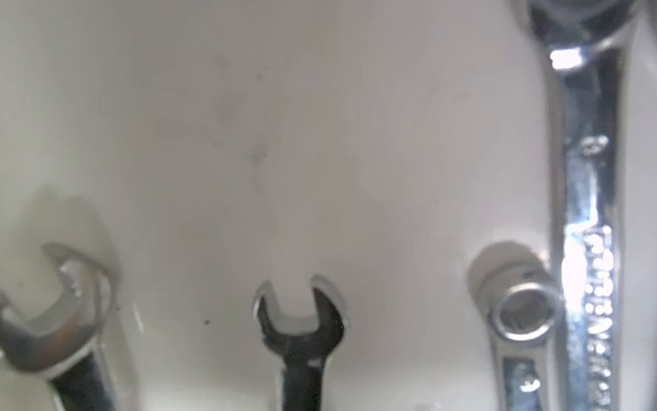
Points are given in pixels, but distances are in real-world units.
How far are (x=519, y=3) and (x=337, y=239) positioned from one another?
0.04m

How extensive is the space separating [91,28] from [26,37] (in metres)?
0.01

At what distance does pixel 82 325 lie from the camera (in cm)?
8.5

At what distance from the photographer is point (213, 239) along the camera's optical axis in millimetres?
81

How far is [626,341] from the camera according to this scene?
0.278 ft

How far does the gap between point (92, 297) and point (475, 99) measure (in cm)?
7.1

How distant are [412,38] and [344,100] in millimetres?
12

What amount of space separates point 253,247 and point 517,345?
4.9 centimetres

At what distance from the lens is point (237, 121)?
73 millimetres

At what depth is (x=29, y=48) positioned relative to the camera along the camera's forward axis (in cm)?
7.2

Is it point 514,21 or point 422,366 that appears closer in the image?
point 514,21

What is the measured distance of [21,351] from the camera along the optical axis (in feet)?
0.27

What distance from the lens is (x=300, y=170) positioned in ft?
0.25

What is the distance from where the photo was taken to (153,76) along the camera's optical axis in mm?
71

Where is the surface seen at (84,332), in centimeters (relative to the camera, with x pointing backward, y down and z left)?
(-8.5, 2.1, 4.4)

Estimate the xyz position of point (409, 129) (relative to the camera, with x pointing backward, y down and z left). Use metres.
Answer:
(-0.073, -0.011, -0.012)

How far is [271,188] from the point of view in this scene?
77mm

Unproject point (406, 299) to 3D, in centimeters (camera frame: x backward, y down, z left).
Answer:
(-8.4, 1.5, -1.3)

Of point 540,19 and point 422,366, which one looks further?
point 422,366

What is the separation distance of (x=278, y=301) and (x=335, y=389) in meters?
0.02
